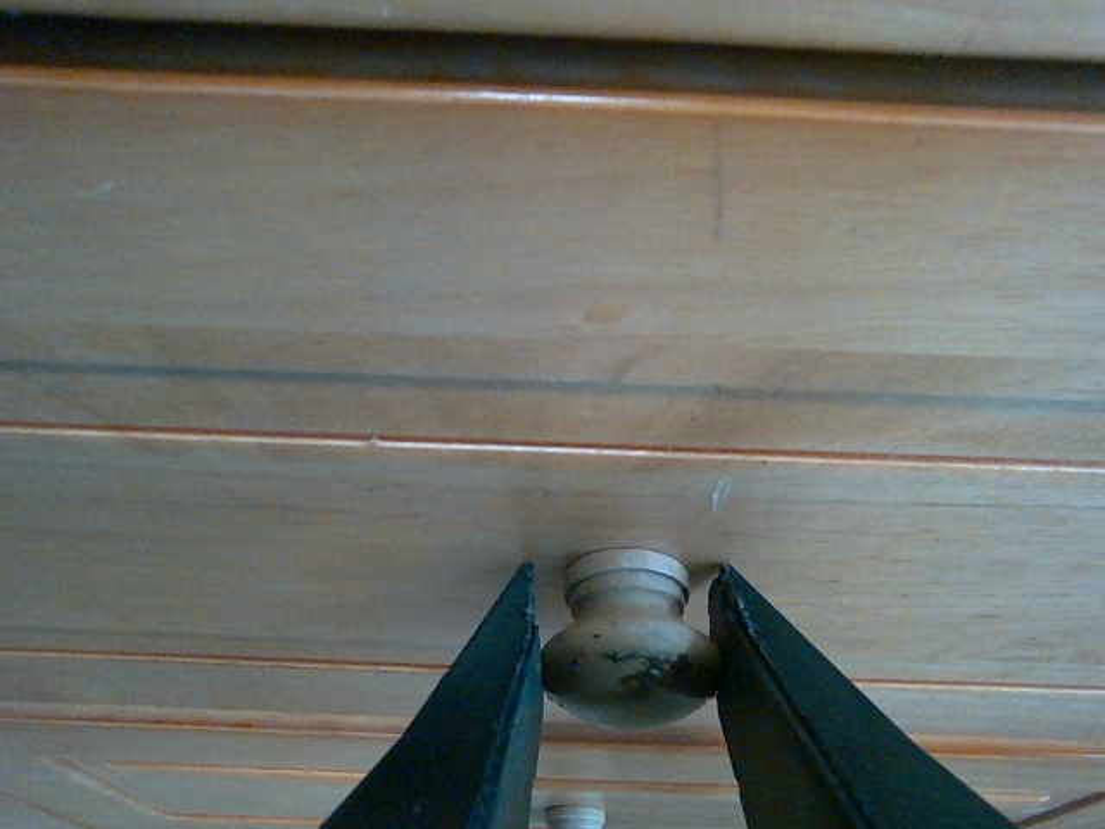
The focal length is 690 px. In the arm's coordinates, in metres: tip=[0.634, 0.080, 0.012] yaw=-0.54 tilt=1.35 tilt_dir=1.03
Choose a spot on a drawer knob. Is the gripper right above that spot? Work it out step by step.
Drawer knob: pixel (631, 641)
Spot straight below the gripper: (608, 576)
Offset right in the image ≈ 0.002 m
Offset up in the image ≈ -0.014 m
Image right, in the arm's axes = (cos(yaw), sin(yaw)) = (cos(-0.54), sin(-0.54)) = (0.858, -0.514)
Image up, in the arm's axes = (-sin(yaw), cos(yaw)) = (0.514, 0.858)
Move = offset right × image right + offset up × image up = 0.002 × (0.858, -0.514) + (-0.014) × (0.514, 0.858) = (-0.005, -0.013) m
Goal = tip + move = (0.634, 0.080) + (-0.005, -0.013) = (0.629, 0.067) m
Distance to move = √((-0.005)² + (-0.013)²) = 0.014 m
Lined up (within 0.02 m)? 0.014 < 0.02, so yes
